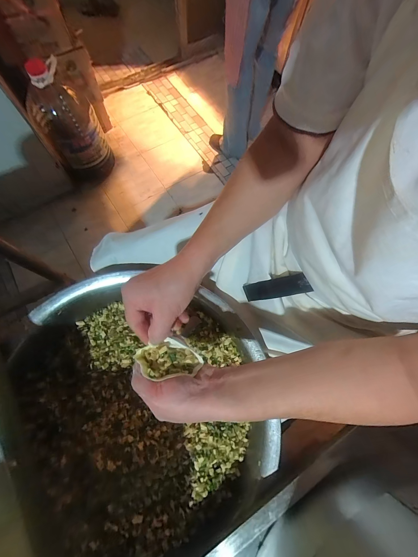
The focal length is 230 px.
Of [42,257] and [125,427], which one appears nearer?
[125,427]

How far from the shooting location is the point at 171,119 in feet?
4.582

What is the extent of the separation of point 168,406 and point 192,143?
1.461m

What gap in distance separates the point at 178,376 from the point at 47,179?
123.6 centimetres

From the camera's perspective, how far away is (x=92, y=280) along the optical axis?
45.4 centimetres

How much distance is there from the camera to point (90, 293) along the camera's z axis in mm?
458

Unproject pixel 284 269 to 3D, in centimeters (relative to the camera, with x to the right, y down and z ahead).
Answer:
(13.0, -1.6, 40.2)

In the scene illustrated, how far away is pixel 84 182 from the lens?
1190mm

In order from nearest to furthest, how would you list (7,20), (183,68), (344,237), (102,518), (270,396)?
1. (344,237)
2. (270,396)
3. (102,518)
4. (7,20)
5. (183,68)

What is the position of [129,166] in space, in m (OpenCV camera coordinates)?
(-0.442, -0.629, 1.304)

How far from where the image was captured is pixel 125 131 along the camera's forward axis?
133.7cm

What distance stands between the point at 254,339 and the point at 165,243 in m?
0.263

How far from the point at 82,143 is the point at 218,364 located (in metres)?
1.135

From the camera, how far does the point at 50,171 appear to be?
1.077m

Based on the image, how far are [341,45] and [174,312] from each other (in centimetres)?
28.4

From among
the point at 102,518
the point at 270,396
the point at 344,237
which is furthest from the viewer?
the point at 102,518

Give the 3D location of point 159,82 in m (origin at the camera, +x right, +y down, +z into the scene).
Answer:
(-0.304, -1.212, 1.436)

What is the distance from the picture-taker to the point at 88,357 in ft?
1.587

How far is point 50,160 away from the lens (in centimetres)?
104.3

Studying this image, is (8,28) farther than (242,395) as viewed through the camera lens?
Yes

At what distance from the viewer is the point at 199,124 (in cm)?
139.5

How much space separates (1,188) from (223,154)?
1101mm

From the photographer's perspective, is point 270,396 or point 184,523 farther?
point 184,523
